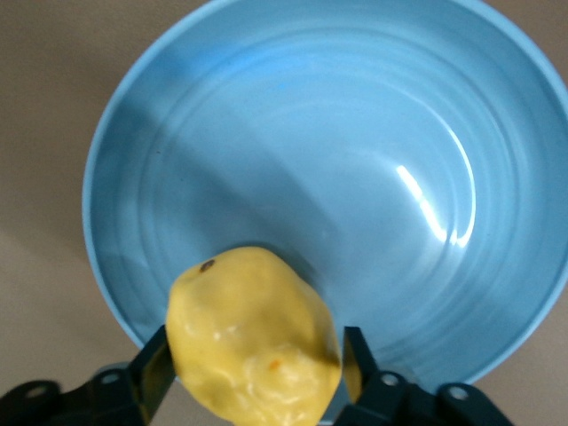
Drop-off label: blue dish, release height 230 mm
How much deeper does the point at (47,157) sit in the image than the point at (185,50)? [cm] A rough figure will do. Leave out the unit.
3
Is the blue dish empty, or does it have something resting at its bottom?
The blue dish looks empty, with nothing resting at its bottom.
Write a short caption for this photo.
Gripper holding a yellow lump over a blue dish
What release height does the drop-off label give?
230 mm
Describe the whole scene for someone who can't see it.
A round, shiny blue dish sits on a plain tan surface, seen from above. In front of it, a black gripper holds a lumpy yellow object between its two jaws, near the dish's edge. Light reflects off the right side of the dish.
